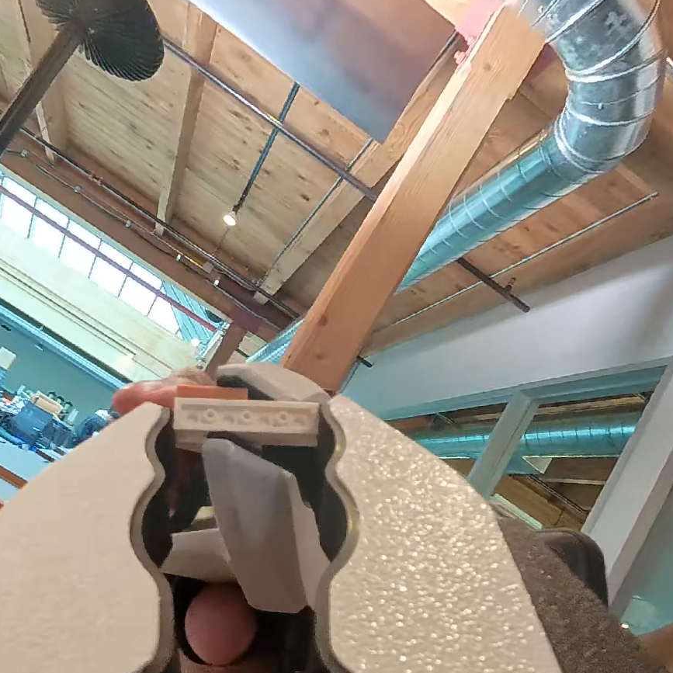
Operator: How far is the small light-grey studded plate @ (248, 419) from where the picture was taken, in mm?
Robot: 129 mm
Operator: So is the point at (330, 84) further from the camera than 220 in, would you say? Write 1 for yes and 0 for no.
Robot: 0
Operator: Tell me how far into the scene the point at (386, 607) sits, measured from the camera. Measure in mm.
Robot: 75 mm
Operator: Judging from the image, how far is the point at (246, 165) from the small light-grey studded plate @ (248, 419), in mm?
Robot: 5298 mm
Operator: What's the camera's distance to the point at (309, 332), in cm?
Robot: 192.8 cm
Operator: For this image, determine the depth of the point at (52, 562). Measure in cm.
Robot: 7.6 cm
